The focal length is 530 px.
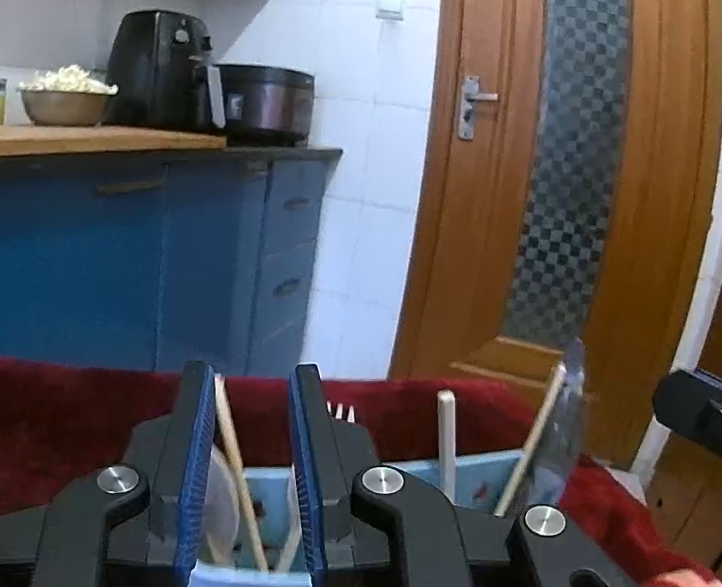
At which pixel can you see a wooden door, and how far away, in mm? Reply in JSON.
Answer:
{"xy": [568, 135], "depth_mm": 1353}

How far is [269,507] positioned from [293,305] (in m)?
1.32

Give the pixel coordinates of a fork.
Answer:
(341, 413)

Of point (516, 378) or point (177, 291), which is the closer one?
point (177, 291)

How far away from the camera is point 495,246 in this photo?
4.861 feet

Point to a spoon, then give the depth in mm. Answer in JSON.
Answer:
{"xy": [219, 499], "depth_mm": 191}

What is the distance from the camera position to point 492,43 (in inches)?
52.53

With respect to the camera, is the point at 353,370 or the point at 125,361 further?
the point at 353,370

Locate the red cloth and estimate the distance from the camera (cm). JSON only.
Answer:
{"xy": [29, 426], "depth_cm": 35.2}

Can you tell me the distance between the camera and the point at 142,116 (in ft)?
3.35

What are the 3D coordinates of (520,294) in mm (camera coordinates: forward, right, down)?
(1502, 469, 11)

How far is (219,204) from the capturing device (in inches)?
40.05

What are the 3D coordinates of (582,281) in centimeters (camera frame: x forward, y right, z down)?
(144.4, 64.6, -2.3)

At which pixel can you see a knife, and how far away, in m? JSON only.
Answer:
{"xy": [568, 426], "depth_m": 0.257}

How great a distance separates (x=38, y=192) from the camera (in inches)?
22.44

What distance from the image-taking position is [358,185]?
1.55 meters

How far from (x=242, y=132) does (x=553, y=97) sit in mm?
865

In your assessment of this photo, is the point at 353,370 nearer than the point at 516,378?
No

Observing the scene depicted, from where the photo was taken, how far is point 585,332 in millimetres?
1460

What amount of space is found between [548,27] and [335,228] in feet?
2.88

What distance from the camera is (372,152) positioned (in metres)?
1.52

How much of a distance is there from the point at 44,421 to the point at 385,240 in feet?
4.19
